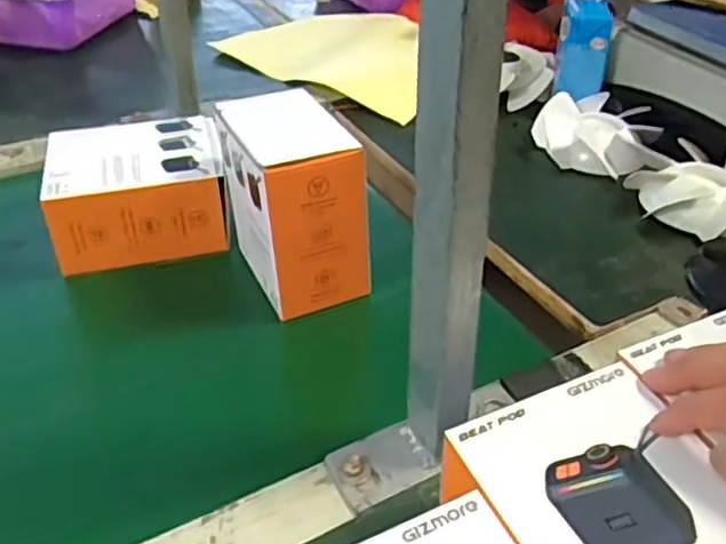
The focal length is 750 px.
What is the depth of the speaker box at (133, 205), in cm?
54.8
